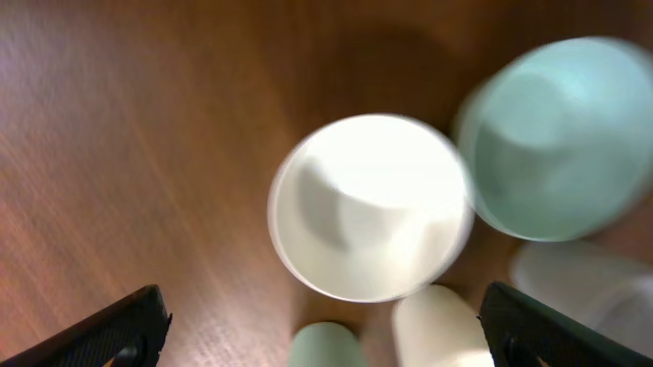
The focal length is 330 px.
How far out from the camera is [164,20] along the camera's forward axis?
0.690 ft

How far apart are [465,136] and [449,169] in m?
0.038

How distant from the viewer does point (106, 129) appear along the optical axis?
0.741 feet

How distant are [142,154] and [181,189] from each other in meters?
0.035

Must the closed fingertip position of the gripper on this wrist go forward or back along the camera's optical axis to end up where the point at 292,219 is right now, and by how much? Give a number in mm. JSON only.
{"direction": "forward", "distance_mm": 137}

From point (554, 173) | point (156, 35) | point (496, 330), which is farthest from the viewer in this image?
point (554, 173)

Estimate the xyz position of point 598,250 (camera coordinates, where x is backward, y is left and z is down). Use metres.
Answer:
(-0.222, -0.183, 0.045)

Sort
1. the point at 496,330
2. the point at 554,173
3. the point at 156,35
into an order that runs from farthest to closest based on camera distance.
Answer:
the point at 554,173
the point at 156,35
the point at 496,330

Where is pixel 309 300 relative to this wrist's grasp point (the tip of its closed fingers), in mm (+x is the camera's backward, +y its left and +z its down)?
(-175, 14, 61)

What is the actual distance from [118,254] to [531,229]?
0.297 metres

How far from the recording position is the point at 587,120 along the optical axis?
0.228m

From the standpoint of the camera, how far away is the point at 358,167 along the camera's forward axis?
24.2 cm

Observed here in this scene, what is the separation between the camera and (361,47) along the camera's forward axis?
0.222 metres

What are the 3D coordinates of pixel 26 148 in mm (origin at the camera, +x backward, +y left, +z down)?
(-226, 208, -25)

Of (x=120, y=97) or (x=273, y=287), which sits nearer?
(x=120, y=97)

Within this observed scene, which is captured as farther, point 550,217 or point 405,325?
point 405,325

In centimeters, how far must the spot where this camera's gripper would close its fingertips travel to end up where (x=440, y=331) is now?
15.2

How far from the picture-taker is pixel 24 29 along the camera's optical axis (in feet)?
0.679

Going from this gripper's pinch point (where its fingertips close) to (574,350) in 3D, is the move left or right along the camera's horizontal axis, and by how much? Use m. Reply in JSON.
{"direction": "right", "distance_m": 0.048}

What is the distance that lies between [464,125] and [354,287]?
13.8cm

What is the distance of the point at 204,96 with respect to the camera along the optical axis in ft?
0.735

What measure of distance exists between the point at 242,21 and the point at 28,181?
0.189m

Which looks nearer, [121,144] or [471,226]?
[121,144]

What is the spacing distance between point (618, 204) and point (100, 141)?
0.344 m

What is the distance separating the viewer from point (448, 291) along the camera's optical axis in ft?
0.888

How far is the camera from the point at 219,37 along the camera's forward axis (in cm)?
21.5

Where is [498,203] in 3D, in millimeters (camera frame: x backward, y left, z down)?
(-242, -125, 14)
